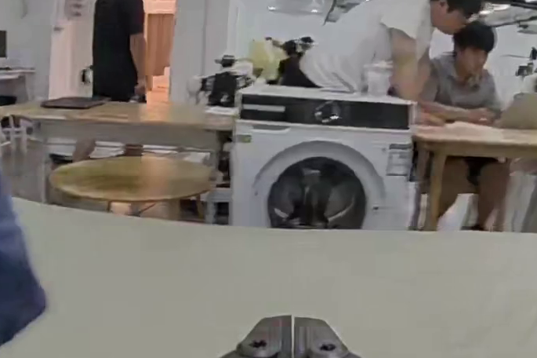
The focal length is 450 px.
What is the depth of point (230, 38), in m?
6.470
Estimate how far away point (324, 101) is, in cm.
143.4
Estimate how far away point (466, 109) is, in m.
2.209
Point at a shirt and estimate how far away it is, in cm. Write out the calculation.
Position in the image: (356, 39)
Endpoints: (308, 78), (429, 7)
Apparent size = sqrt((429 - 308)^2 + (78 - 7)^2) = 140 px
Physical size: about 62.7 cm
Distance = focal length * physical size / apparent size = 450 * 62.7 / 140 = 201.5 cm
